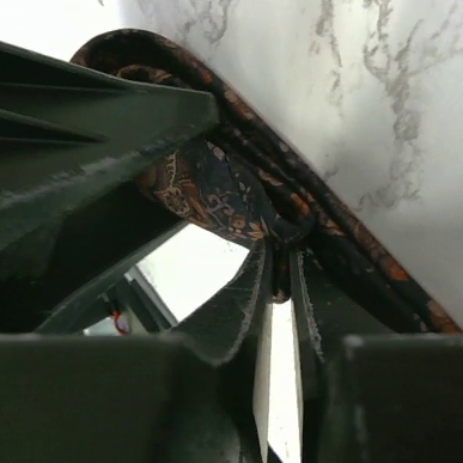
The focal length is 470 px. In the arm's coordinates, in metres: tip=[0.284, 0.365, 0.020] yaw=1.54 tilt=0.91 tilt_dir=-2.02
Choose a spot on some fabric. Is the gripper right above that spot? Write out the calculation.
Fabric: at (236, 182)
Where the gripper would land: (306, 236)
Offset right in the image ≈ -0.014 m
Offset up in the image ≈ 0.022 m
Image right, in the arm's axes = (cos(yaw), sin(yaw)) = (cos(1.54), sin(1.54)) = (0.031, 1.000)
Image up, in the arm's axes = (-sin(yaw), cos(yaw)) = (-1.000, 0.031)
Move = offset right × image right + offset up × image up = -0.014 × (0.031, 1.000) + 0.022 × (-1.000, 0.031) = (-0.022, -0.013) m
Goal = tip + move = (0.284, 0.365) + (-0.022, -0.013) = (0.262, 0.352) m
Length of the move = √((-0.022)² + (-0.013)²) = 0.026 m
Lined up (within 0.02 m)? 0.026 ≥ 0.02, so no
